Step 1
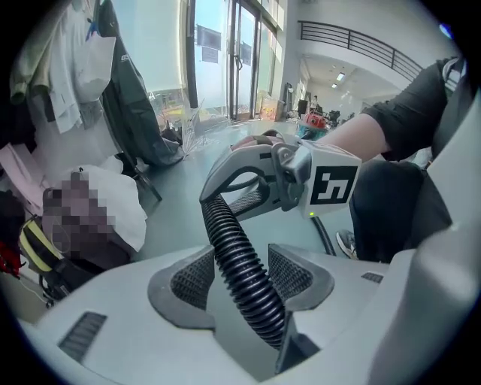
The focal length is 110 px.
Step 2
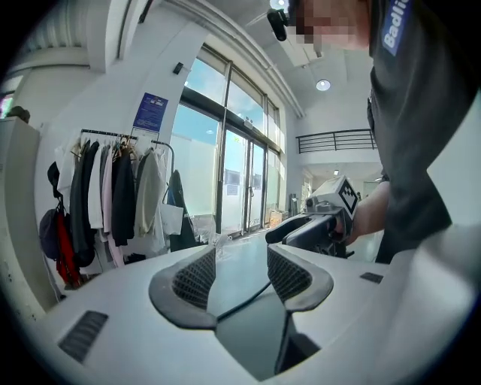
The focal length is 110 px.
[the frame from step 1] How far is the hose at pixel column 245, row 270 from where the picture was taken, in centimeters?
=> around 8.8cm
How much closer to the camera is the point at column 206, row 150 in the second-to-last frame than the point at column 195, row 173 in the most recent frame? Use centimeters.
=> 67.3cm
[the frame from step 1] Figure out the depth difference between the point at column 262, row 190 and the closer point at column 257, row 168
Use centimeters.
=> around 2.3cm
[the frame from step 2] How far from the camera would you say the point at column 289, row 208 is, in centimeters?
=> around 398.7cm
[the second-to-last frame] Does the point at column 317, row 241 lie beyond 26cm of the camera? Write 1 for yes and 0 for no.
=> 1
